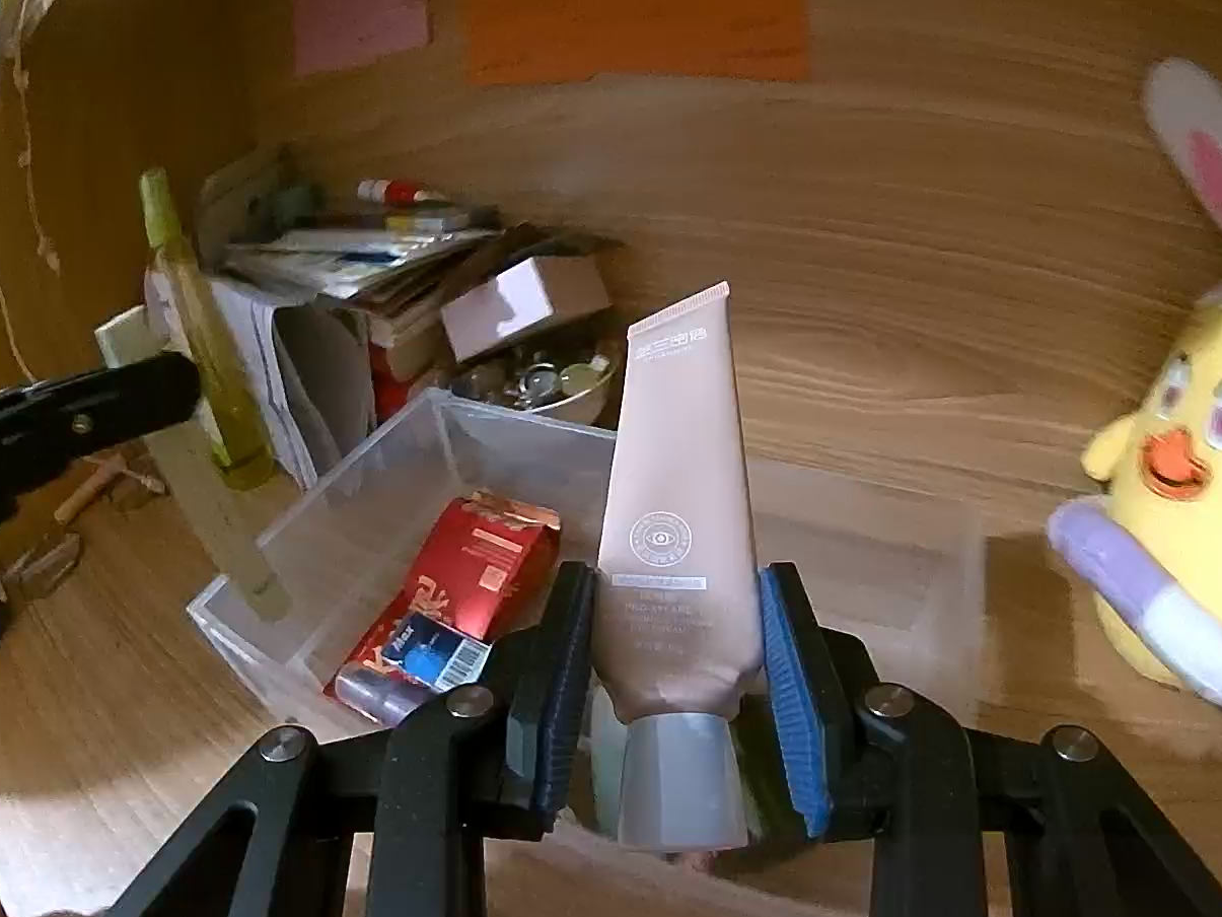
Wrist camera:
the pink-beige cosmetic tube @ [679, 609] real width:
3.0 cm
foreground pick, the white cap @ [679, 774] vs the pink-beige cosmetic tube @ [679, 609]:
The white cap
